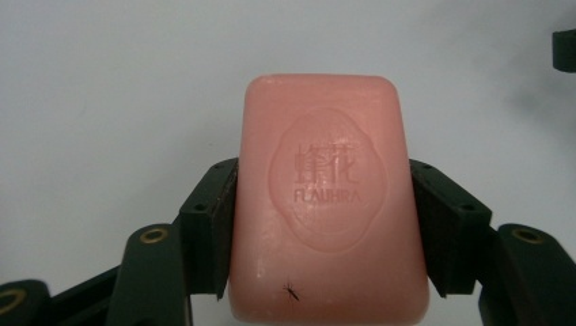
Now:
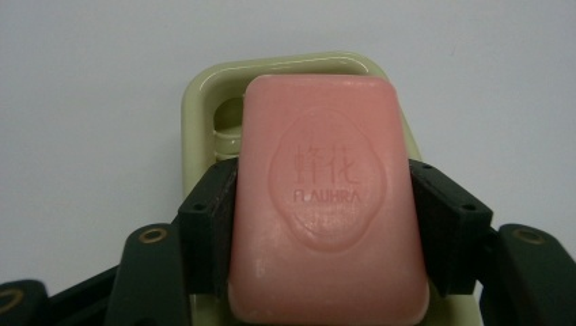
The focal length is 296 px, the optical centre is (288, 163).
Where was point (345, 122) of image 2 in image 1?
moved
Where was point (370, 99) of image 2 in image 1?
moved
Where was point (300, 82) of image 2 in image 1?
moved
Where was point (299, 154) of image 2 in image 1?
moved
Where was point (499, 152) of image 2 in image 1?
[106, 213]
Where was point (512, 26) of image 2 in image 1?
[149, 71]
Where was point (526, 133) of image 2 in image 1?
[139, 183]
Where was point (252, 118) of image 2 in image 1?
moved
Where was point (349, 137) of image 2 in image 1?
moved
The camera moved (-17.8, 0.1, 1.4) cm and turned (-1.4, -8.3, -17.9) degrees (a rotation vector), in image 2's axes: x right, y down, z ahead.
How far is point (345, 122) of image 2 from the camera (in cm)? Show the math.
Same point in image 1: it moved, so can't triangulate
Depth by eye ≈ 8.7 cm
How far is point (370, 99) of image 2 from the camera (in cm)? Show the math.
Same point in image 1: it moved, so can't triangulate
Depth by eye ≈ 9.0 cm
